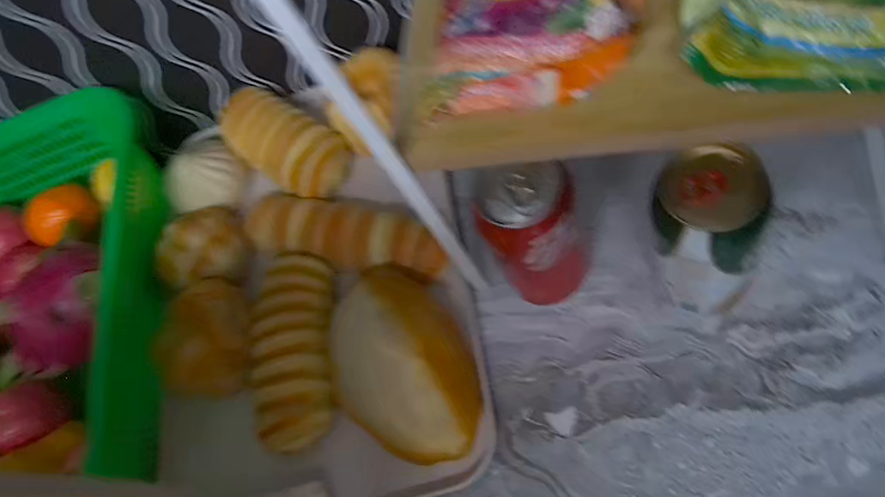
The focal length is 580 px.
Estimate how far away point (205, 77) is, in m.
0.536
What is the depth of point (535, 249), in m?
0.347
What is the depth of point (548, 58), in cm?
27.2
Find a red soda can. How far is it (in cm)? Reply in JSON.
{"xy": [533, 237], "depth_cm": 33.8}
